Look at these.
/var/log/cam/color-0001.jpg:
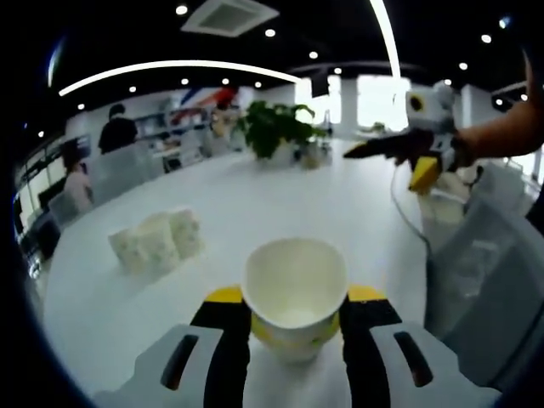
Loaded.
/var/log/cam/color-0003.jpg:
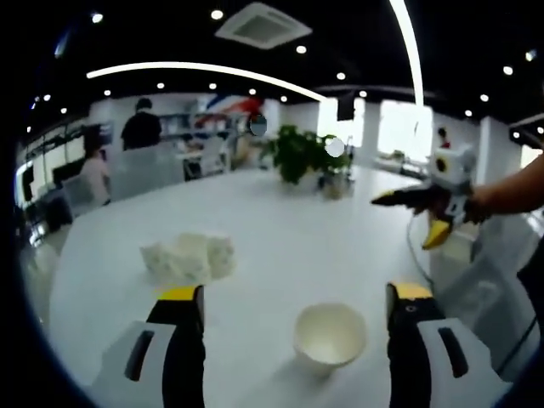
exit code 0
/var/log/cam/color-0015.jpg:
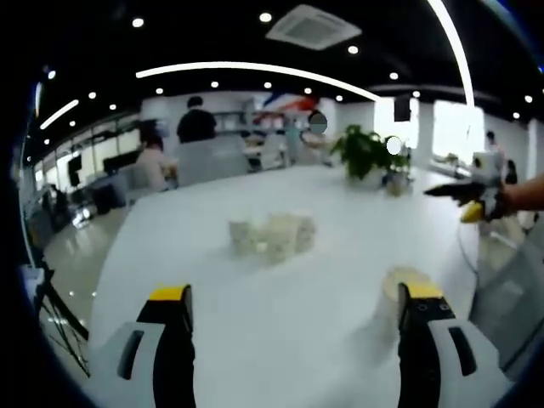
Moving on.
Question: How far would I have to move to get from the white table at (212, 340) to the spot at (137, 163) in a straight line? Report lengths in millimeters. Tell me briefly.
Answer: roughly 2038 mm

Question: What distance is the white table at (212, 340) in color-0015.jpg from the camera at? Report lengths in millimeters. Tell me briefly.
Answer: About 186 mm from the camera.

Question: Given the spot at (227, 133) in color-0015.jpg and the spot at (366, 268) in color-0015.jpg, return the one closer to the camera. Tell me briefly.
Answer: I'd say the spot at (366, 268) in color-0015.jpg.

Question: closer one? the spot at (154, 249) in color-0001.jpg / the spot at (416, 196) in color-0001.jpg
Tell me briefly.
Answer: The spot at (154, 249) in color-0001.jpg is in front.

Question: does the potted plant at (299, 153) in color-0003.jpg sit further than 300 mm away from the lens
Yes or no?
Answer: Yes.

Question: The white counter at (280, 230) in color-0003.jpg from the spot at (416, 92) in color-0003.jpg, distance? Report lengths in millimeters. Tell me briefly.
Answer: Best guess: 4437 mm.

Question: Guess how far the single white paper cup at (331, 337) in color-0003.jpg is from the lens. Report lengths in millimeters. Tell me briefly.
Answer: Close to 128 mm.

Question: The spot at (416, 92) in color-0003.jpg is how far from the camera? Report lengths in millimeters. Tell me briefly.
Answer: The depth is 2665 mm.

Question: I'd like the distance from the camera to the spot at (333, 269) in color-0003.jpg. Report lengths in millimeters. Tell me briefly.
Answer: It's roughly 355 mm from the lens.

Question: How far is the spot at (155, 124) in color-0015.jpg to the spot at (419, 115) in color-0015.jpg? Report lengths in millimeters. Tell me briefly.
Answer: Best guess: 6545 mm.

